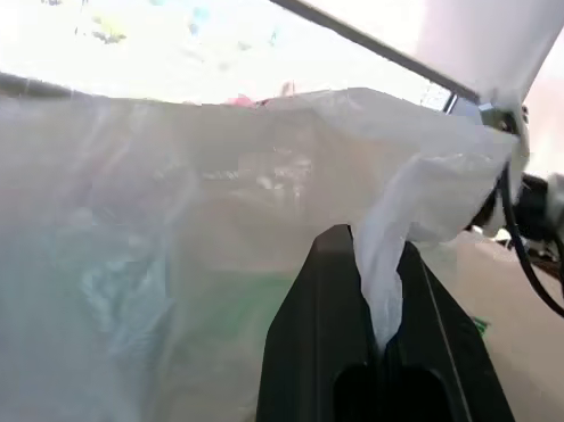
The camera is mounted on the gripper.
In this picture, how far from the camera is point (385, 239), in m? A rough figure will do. 0.07 metres from the camera.
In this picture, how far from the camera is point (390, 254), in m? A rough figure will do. 0.07 metres from the camera.
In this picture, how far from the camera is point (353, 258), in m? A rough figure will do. 0.07 metres from the camera.
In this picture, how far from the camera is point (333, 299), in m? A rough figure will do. 0.06 metres from the camera.
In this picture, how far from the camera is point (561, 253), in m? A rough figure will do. 0.32 metres from the camera.
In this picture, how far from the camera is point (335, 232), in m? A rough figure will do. 0.08 metres from the camera.
